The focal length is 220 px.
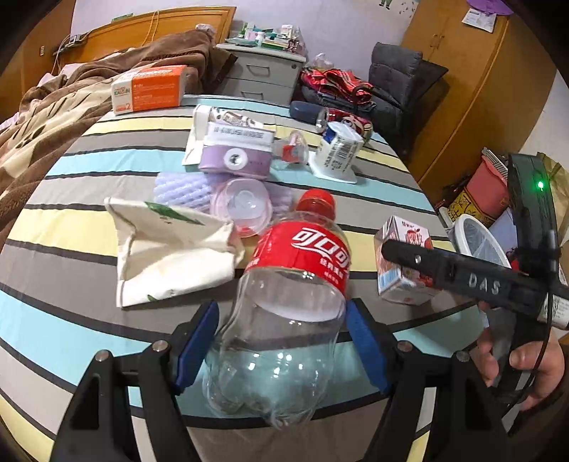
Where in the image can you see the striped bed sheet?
(71, 227)

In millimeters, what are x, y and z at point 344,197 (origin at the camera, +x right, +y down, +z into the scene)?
(70, -53, 235)

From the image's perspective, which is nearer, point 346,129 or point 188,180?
point 188,180

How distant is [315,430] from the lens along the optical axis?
0.10 m

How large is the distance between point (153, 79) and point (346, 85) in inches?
26.79

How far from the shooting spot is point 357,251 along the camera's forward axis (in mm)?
191

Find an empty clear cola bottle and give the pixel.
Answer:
(285, 313)

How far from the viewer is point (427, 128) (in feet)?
2.38

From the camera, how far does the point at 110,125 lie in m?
0.23

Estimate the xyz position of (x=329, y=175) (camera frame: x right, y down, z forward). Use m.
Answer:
(0.058, -0.083, 0.249)

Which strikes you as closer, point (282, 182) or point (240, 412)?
point (240, 412)

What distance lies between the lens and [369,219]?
0.733ft

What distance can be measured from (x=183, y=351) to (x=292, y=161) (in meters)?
0.22

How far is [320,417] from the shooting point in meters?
0.10

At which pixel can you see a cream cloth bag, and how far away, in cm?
(171, 249), 12.8 cm

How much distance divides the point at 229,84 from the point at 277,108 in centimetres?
64.1

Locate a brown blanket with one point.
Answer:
[46,117]

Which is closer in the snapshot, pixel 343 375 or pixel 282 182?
pixel 343 375

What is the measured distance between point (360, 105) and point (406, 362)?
895 mm

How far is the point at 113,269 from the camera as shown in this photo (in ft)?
0.41

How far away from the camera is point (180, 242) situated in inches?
5.03
